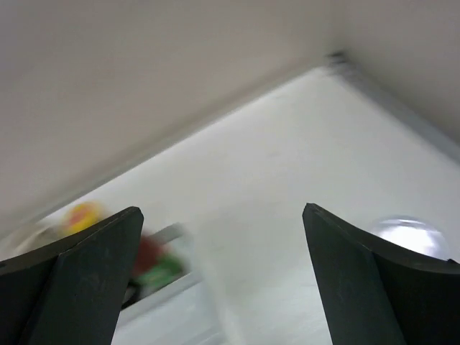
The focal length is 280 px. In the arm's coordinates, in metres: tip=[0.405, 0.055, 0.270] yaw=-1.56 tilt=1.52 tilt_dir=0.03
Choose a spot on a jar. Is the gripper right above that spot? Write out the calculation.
Jar: at (410, 236)
Going straight down, the gripper lands at: (293, 309)
Offset right in the image ≈ 0.153 m
Offset up in the image ≈ 0.071 m
Image right, in the arm's axes = (cos(yaw), sin(yaw)) = (cos(-1.56), sin(-1.56)) = (0.011, -1.000)
Image up, in the arm's axes = (-sin(yaw), cos(yaw)) = (1.000, 0.011)
Move = offset right × image right + offset up × image up = 0.153 × (0.011, -1.000) + 0.071 × (1.000, 0.011) = (0.073, -0.152) m
Goal = tip + move = (0.405, 0.055) + (0.073, -0.152) = (0.478, -0.097) m
Length of the move = √(0.073² + (-0.152)²) = 0.169 m
Lined up (within 0.02 m)? 0.169 ≥ 0.02, so no
